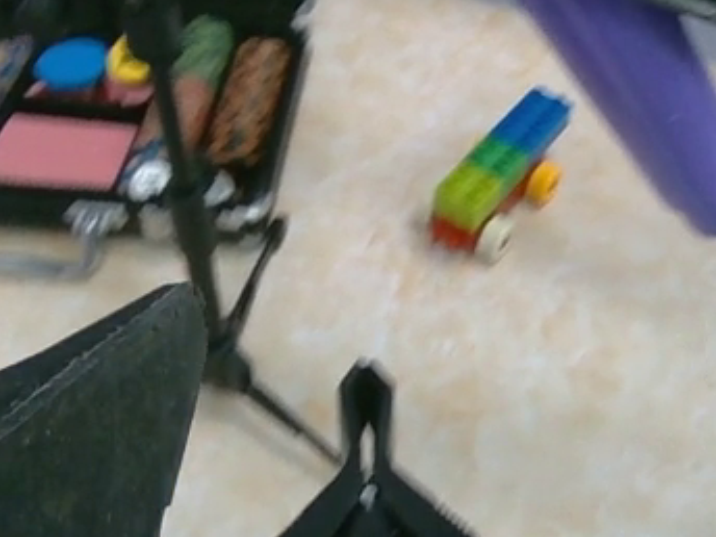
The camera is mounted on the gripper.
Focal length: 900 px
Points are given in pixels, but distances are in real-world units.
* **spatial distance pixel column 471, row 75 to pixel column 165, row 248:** 11.0 inches
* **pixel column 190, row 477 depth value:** 19.2 inches
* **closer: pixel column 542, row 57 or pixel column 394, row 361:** pixel column 394, row 361
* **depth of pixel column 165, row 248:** 23.2 inches
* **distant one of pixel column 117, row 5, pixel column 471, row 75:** pixel column 471, row 75
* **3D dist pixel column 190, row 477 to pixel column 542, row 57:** 17.2 inches
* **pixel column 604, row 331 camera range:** 21.4 inches
